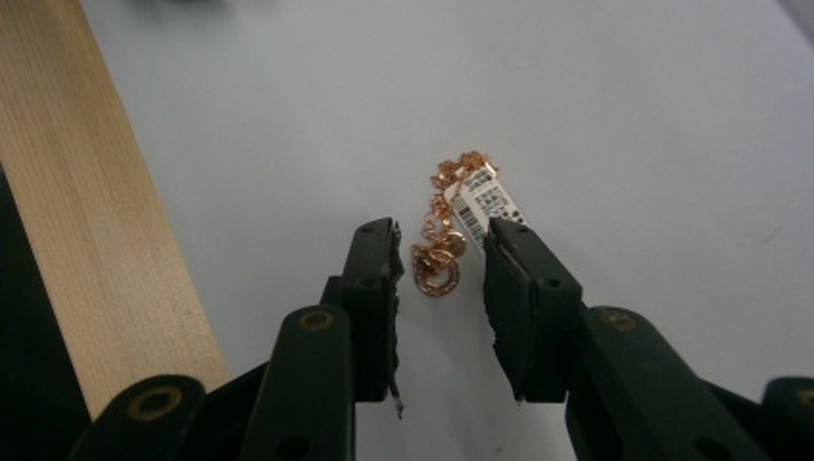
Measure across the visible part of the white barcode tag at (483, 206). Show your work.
Real size: about 1.6 cm
Opposite edges: (460, 222), (507, 192)
Size in the image = sqrt((507 - 460)^2 + (222 - 192)^2) = 56 px
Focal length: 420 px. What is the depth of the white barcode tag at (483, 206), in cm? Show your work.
Depth = focal length * real size / size in the image = 420 * 1.6 / 56 = 12.0 cm
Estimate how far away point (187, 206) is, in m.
0.12
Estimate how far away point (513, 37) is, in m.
0.13
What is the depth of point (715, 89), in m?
0.12
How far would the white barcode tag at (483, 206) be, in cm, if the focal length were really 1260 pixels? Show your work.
Depth = focal length * real size / size in the image = 1260 * 1.6 / 56 = 36.0 cm
